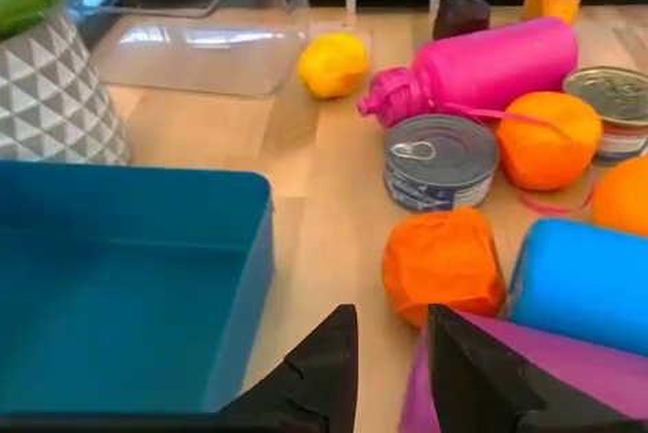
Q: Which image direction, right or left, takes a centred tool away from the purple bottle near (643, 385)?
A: left
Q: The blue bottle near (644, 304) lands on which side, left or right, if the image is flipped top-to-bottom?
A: right
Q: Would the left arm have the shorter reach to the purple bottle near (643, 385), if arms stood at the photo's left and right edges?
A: no
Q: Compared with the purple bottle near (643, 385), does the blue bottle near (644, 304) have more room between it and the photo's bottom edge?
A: yes
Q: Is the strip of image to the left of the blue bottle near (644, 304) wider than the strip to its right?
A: yes
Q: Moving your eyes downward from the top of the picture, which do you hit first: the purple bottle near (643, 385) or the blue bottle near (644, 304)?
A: the blue bottle
